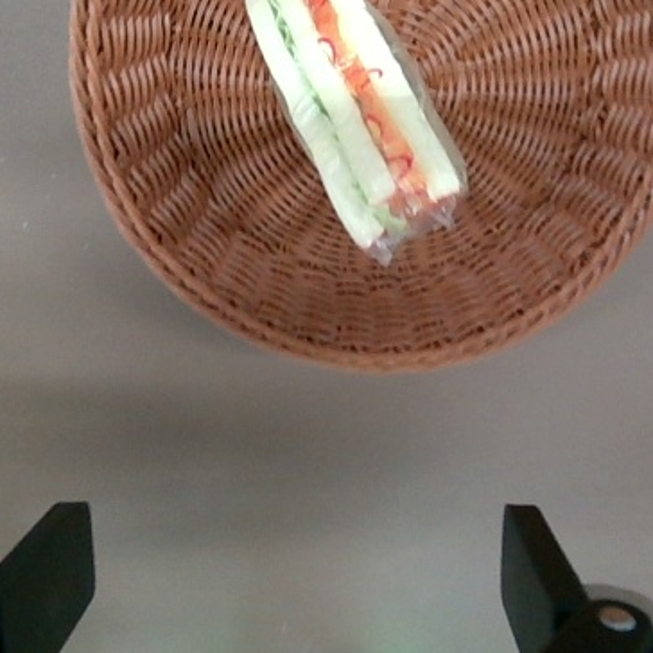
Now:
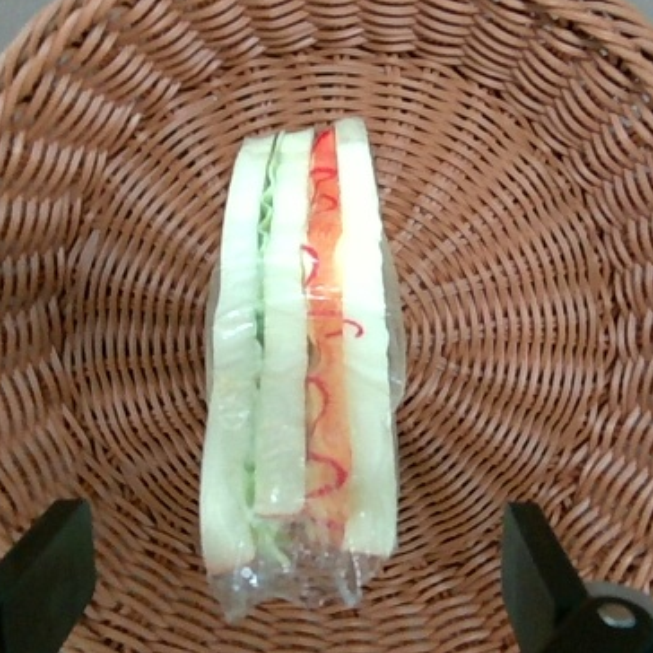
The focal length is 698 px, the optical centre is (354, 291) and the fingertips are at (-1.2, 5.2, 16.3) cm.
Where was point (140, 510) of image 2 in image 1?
[320, 271]
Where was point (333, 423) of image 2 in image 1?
[390, 135]
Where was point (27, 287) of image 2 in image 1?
[171, 169]
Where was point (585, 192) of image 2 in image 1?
out of view
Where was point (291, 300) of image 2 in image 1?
[330, 78]
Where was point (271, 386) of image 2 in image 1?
[343, 133]
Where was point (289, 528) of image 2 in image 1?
[394, 202]
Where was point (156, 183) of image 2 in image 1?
[206, 55]
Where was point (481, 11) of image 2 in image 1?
out of view
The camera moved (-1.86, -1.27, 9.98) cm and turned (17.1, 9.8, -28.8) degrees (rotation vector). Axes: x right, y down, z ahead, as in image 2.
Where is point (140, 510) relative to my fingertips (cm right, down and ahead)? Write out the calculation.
Match in image 1: (320, 271)
Lens distortion: small
With the camera's turn undone = (320, 271) rotated by (-17.1, -9.8, 28.8) degrees = (161, 431)
Parallax in y = 431 - 510 = -79 px
Pixels from centre = 431 - 291 = 140 px
Depth = (focal length × move down - pixels from centre × move ahead) / parallax = (698 × (-1.27) - 140 × 9.98) / (-79) = (-886.46 - 1397.2) / (-79) = -2283.66 / (-79) = 28.9 cm
Right of the camera = (x - centre x) × depth / focal length = (140 - 354) × 28.9 / 698 = -8.9 cm
Down from the camera = (y - centre y) × depth / focal length = (510 - 291) × 28.9 / 698 = 9.1 cm
Offset = (right, down, depth) - fingertips = (-8.9, 9.1, 28.9) - (-1.2, 5.2, 16.3) = (-7.7, 3.9, 12.6) cm
Would the fingertips close on that exact spot? no
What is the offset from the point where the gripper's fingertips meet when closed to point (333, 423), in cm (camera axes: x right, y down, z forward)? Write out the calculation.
Match in image 1: (390, 135)
Lens distortion: small
With the camera's turn undone = (390, 135) rotated by (-17.1, -9.8, 28.8) degrees = (293, 344)
Parallax in y = 344 - 423 = -79 px
Pixels from centre = 344 - 291 = 53 px
Depth = (focal length × move down - pixels from centre × move ahead) / parallax = (698 × (-1.27) - 53 × 9.98) / (-79) = (-886.46 - 528.94) / (-79) = -1415.4 / (-79) = 17.9 cm
Right of the camera = (x - centre x) × depth / focal length = (333 - 354) × 17.9 / 698 = -0.5 cm
Down from the camera = (y - centre y) × depth / focal length = (423 - 291) × 17.9 / 698 = 3.4 cm
Offset = (right, down, depth) - fingertips = (-0.5, 3.4, 17.9) - (-1.2, 5.2, 16.3) = (0.7, -1.8, 1.6) cm
Would the fingertips close on that exact spot? no
